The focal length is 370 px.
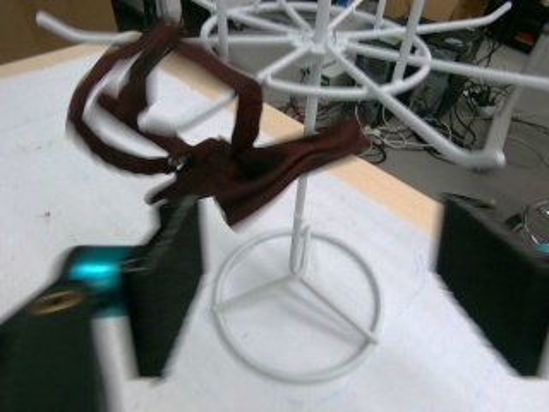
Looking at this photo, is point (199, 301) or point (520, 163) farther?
point (520, 163)

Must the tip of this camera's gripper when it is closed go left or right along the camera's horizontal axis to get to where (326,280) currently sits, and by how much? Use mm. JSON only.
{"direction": "right", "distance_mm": 33}

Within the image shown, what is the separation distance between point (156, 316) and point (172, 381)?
213 millimetres

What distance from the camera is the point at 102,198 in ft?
1.23

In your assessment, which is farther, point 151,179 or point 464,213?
point 151,179

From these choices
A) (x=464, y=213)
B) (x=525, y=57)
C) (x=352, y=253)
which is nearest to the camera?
(x=464, y=213)

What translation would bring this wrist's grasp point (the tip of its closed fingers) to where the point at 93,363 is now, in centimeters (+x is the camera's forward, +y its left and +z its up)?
(-5.8, 3.7, -1.4)

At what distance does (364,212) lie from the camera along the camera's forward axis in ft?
1.22

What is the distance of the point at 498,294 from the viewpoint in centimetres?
7.5

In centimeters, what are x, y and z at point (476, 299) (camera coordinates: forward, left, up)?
(8.3, -4.6, -2.1)

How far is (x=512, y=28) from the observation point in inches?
81.02

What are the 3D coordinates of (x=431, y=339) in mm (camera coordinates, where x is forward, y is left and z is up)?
(280, -120, -101)

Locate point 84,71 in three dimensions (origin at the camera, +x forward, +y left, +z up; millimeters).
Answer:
(559, 284, 202)

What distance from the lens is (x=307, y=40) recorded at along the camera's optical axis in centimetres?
16.2

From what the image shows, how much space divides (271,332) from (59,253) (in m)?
0.20

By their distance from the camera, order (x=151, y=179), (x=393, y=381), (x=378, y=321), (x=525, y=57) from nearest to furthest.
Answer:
(x=393, y=381), (x=378, y=321), (x=151, y=179), (x=525, y=57)

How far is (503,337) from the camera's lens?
75 mm

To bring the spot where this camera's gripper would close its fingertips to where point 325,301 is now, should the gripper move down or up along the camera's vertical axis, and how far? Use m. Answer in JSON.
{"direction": "down", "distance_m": 0.066}

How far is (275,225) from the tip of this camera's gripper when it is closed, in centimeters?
24.4

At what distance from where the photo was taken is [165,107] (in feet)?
1.64

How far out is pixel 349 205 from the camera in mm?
377

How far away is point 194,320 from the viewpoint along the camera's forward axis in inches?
11.27

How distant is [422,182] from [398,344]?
1168 mm

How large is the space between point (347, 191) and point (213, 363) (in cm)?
21.5

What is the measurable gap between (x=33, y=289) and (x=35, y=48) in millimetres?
1947

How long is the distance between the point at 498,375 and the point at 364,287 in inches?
4.38
